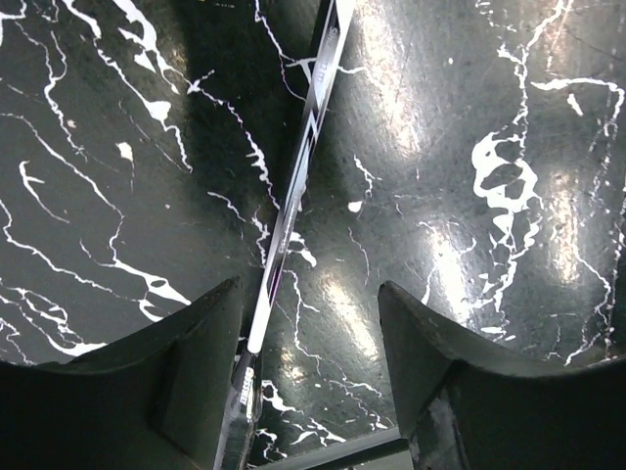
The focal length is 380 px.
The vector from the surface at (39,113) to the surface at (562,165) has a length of 7.8in.
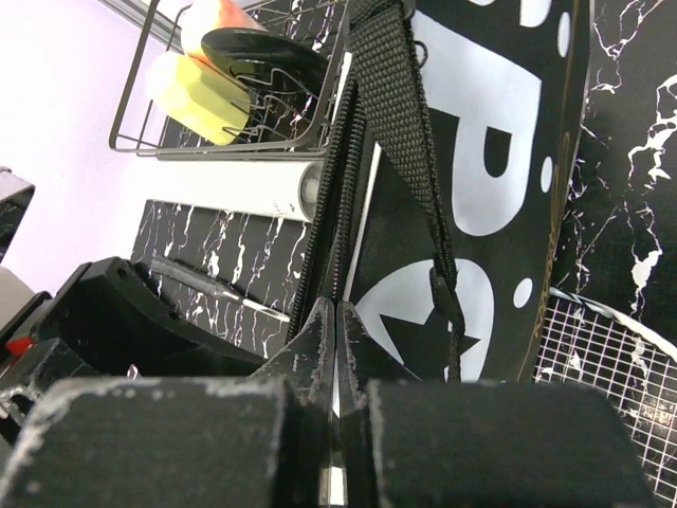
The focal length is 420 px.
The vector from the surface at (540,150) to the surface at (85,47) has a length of 29.1in.
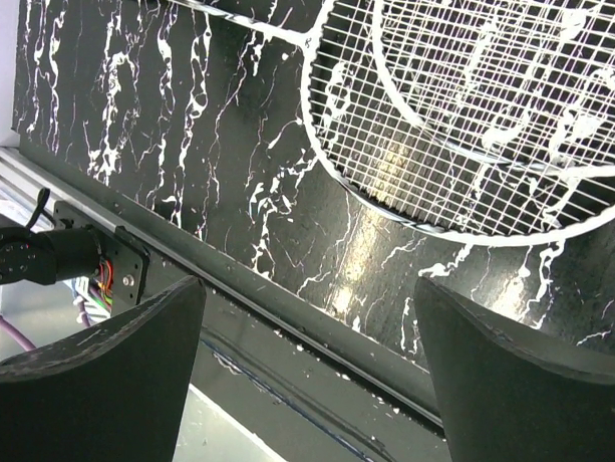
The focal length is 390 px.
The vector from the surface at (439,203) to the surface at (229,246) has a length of 8.3in.
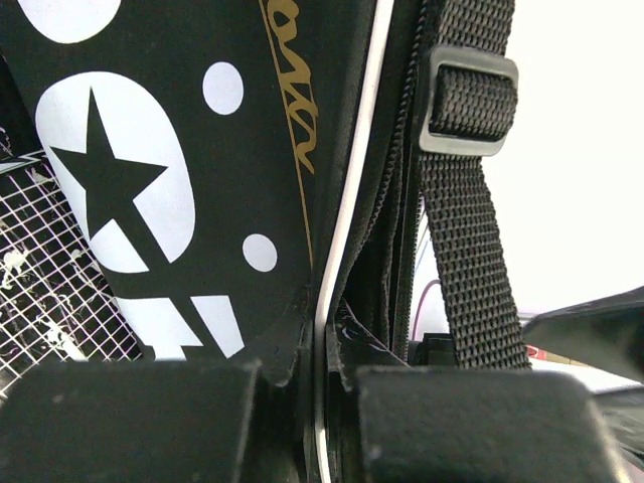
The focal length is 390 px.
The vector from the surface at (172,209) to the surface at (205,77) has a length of 2.5in.
